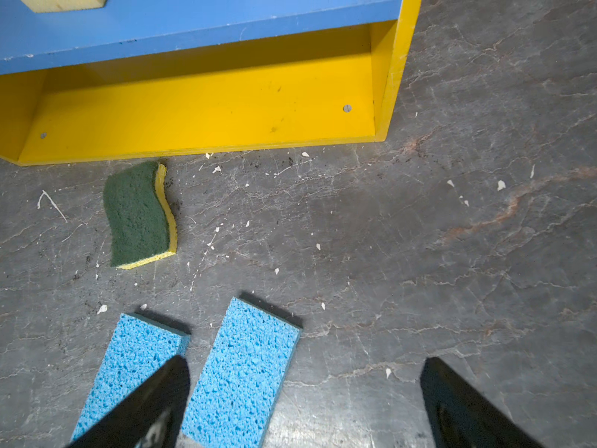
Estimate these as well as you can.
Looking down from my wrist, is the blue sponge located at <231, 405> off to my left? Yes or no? yes
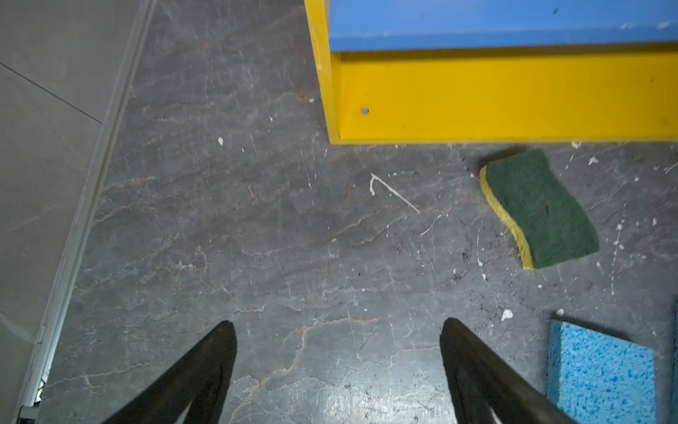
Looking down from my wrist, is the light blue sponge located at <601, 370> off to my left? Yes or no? no
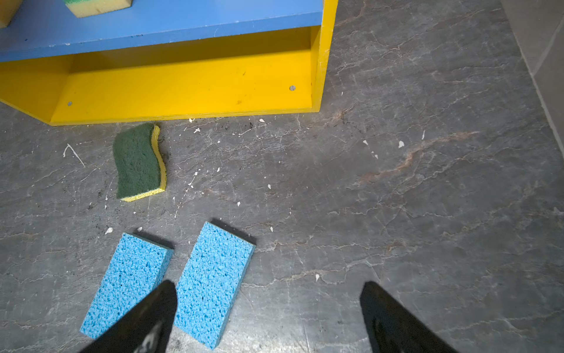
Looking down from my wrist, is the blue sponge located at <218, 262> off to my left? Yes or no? yes
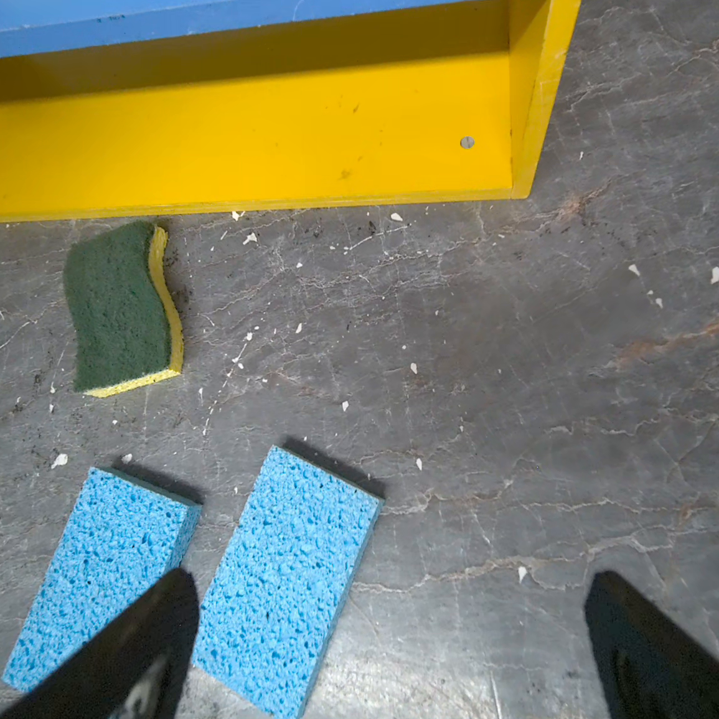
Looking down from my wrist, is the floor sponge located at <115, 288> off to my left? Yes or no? yes
